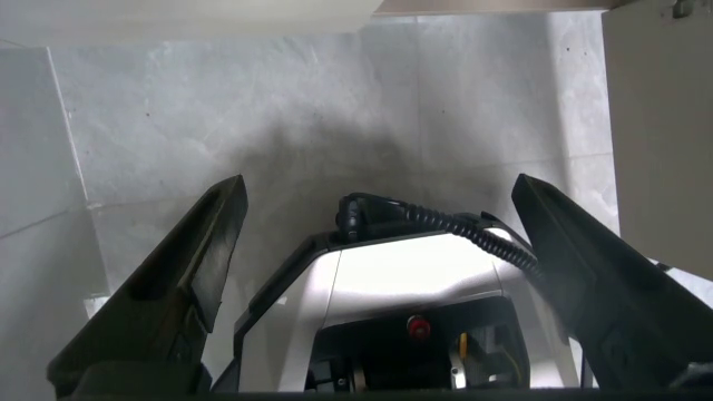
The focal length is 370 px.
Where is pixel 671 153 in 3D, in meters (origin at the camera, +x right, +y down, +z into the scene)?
(0.444, -0.073, 0.493)

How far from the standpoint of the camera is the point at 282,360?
44.9cm

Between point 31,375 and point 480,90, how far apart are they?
76.6 cm

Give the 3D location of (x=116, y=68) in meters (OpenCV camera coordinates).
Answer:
(-0.343, -0.202, 0.533)

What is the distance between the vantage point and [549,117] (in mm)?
673

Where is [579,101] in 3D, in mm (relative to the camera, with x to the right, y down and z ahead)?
(433, -196, 677)

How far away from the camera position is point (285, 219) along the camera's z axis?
64.1cm

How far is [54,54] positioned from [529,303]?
73.9 centimetres

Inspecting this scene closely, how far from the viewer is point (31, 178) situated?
47.2 cm

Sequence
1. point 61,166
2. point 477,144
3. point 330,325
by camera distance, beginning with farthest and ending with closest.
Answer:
point 477,144
point 61,166
point 330,325

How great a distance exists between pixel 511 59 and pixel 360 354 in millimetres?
552

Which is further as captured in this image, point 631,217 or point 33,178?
point 631,217

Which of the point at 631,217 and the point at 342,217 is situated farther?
the point at 631,217

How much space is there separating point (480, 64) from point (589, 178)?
1.084ft

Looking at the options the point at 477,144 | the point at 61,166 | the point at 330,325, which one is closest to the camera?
the point at 330,325

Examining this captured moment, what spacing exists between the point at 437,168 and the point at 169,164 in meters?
0.454

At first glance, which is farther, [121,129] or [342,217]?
[121,129]

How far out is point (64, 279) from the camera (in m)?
0.516

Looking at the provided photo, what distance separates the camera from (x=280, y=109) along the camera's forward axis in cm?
58.9

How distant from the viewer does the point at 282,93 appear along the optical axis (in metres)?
0.582

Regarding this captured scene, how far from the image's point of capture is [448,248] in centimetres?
43.5

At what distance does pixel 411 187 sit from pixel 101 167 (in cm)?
50.9

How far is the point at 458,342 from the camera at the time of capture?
0.485m
